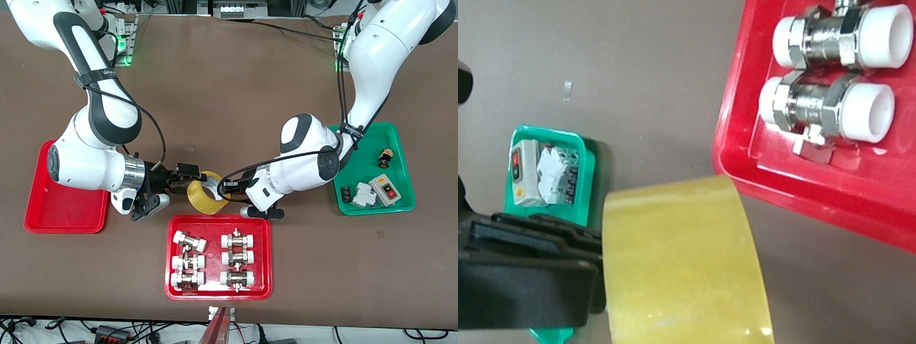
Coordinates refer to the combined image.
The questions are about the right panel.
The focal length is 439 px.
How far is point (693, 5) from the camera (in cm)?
49.4
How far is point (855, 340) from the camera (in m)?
0.357
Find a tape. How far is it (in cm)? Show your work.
Position in the image: (690, 333)
Endpoints: (611, 334), (768, 307)
Apparent size = √((768 − 611)² + (334 − 307)²) = 159 px
Actual size ≈ 5.4 cm
Depth = focal length × actual size / apparent size = 439 × 5.4 / 159 = 14.9 cm
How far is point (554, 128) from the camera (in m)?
0.727
